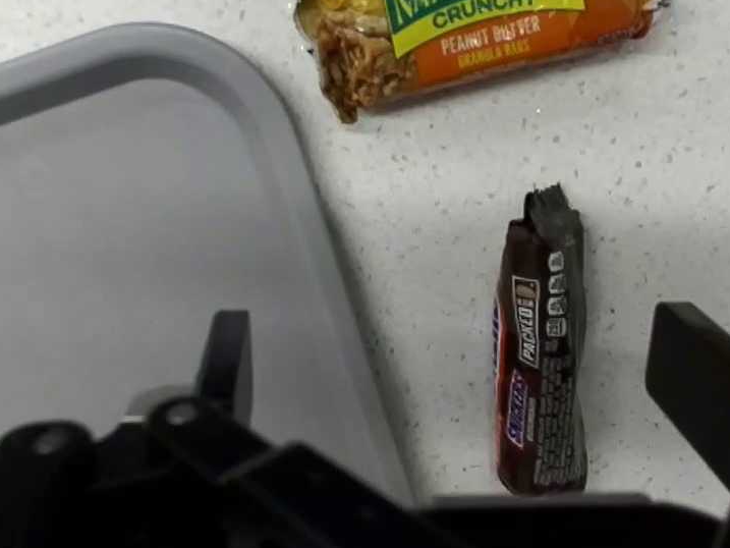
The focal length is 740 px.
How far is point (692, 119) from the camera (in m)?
0.290
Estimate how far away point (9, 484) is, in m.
0.097
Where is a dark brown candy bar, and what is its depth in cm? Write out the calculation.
Position in the image: (542, 462)
Edge pixels: (495, 340), (583, 339)
Apparent span = √((583 − 495)² + (340 − 339)²) = 88 px
Actual span ≈ 3.3 cm
Depth = focal length × actual span ÷ apparent span = 740 × 3.3 ÷ 88 = 27.8 cm
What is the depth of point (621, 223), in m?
0.301
